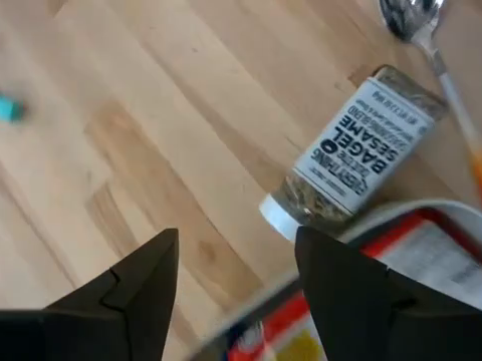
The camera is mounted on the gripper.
For the orange-handled spoon versus the spice jar, the item nearer the tool tip is the spice jar.
